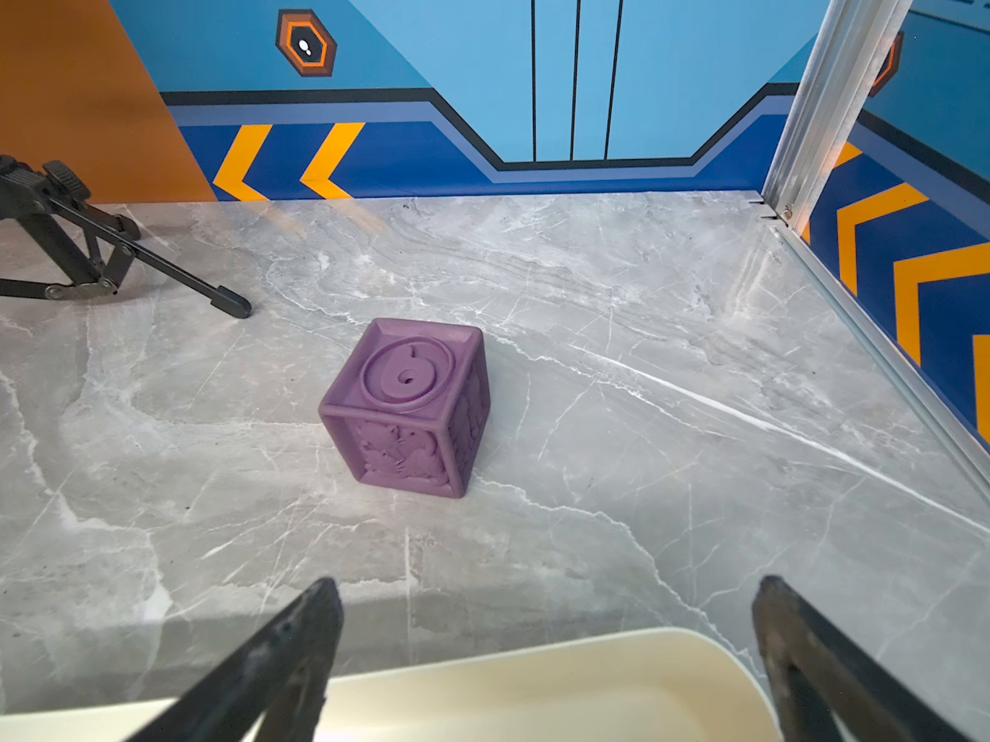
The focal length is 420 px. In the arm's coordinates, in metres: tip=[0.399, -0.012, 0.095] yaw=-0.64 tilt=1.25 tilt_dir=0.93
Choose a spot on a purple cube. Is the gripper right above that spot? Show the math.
Purple cube: at (411, 411)
Where the gripper would land: (548, 668)
Offset right in the picture ≈ -0.058 m
Offset up in the picture ≈ 0.074 m
Picture right, in the arm's axes = (cos(yaw), sin(yaw)) = (cos(-0.64), sin(-0.64)) = (0.802, -0.597)
Picture up, in the arm's axes = (-sin(yaw), cos(yaw)) = (0.597, 0.802)
Move = offset right × picture right + offset up × picture up = -0.058 × (0.802, -0.597) + 0.074 × (0.597, 0.802) = (-0.002, 0.094) m
Target = tip + move = (0.399, -0.012) + (-0.002, 0.094) = (0.397, 0.082) m
Distance to move = √((-0.002)² + 0.094²) = 0.094 m
Lined up (within 0.02 m)? 0.094 ≥ 0.02, so no
